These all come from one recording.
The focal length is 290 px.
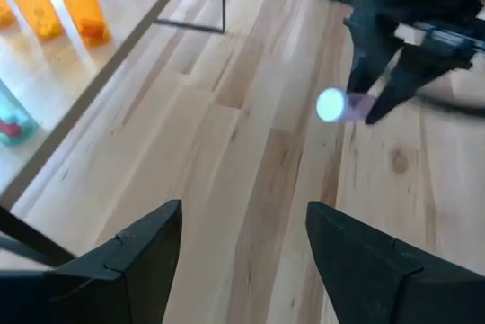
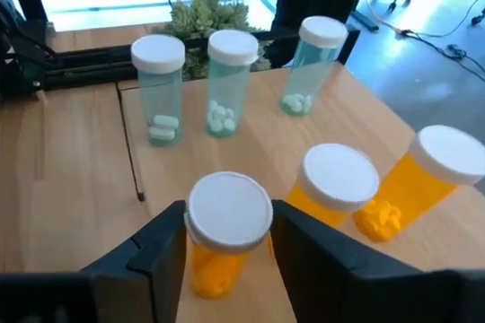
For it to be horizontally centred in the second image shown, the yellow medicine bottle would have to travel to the left.
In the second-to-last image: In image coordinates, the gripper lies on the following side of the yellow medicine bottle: right.
